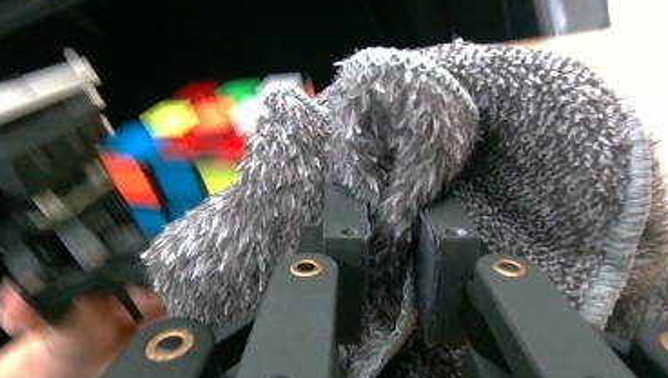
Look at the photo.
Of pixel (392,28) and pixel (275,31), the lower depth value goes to pixel (275,31).
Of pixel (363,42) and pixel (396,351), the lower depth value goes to pixel (396,351).
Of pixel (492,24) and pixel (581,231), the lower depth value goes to pixel (581,231).
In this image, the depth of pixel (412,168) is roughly 3.3 inches.
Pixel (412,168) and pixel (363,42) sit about 55.9 inches from each other.
